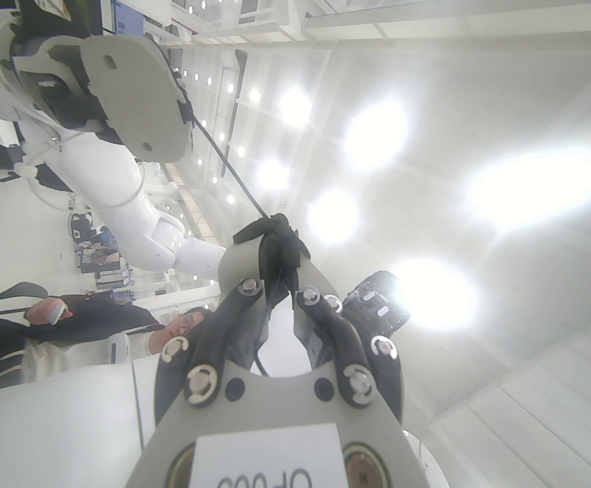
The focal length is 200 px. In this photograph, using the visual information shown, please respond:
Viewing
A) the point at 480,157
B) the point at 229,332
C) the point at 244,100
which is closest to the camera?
the point at 229,332

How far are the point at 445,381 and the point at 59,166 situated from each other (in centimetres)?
587.6

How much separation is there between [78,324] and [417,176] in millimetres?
4561

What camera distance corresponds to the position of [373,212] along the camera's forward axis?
417.6cm

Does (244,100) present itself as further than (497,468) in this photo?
Yes

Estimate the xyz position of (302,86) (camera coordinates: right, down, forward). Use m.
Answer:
(0.413, -3.508, 4.643)

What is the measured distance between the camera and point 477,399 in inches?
148.17

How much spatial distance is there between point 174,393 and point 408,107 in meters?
4.839

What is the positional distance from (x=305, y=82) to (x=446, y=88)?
270.6 centimetres

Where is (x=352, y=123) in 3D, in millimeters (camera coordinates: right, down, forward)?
(1375, -2392, 4150)

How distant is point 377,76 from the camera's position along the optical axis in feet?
12.555

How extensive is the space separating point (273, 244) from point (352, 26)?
5419 millimetres

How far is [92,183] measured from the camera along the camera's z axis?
281 millimetres

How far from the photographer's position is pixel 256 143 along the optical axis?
555.3 cm

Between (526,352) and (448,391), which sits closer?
(526,352)

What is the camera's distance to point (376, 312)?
1.785 feet

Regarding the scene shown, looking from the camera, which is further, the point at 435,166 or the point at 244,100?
the point at 244,100

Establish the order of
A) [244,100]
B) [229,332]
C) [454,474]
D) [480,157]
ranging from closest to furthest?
[229,332]
[480,157]
[454,474]
[244,100]

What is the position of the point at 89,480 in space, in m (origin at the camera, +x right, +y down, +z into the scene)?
(-0.168, 0.205, 0.178)

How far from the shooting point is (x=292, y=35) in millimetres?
4386

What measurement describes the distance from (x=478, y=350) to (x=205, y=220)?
729.6 cm

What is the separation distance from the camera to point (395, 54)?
365.0cm

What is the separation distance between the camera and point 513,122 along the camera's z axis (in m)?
2.957
